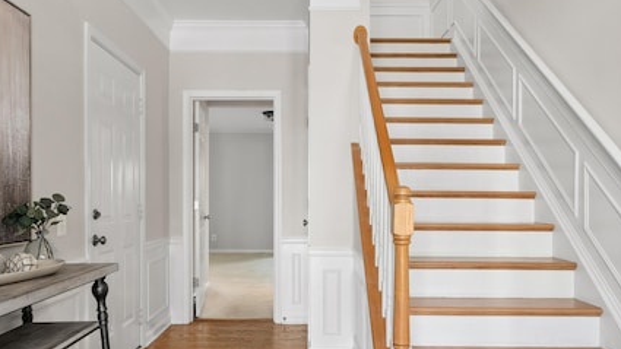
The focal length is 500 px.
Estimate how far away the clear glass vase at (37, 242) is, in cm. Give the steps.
Edges: (24, 249), (53, 250)
Actual size ≈ 13.4 cm
Apparent size = √((53 - 24)² + (250 - 249)²) = 29 px
Distance from the camera = focal length · actual size / apparent size = 500 · 13.4 / 29 = 231.0 cm
